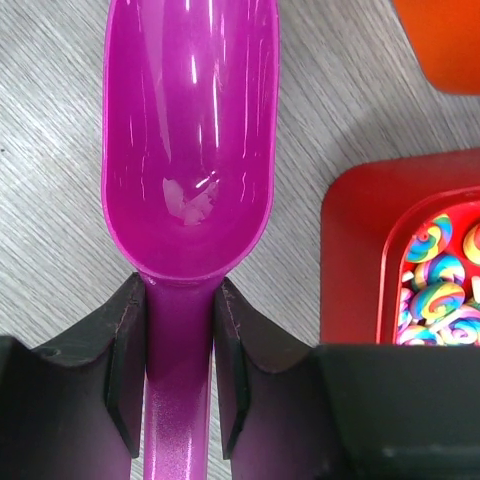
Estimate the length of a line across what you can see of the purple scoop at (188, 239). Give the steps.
Physical span ≈ 4.4 cm
Endpoints: (113, 238), (258, 240)
Span in the image = √((258 − 113)² + (240 − 238)²) = 145 px
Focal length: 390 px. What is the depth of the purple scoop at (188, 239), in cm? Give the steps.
Depth = focal length × physical span ÷ span in the image = 390 × 4.4 ÷ 145 = 11.8 cm
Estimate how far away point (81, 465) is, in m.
0.060
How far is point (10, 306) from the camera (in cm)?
18.5
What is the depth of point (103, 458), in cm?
7.0
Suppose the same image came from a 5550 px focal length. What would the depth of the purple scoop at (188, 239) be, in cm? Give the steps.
Depth = focal length × physical span ÷ span in the image = 5550 × 4.4 ÷ 145 = 168.4 cm
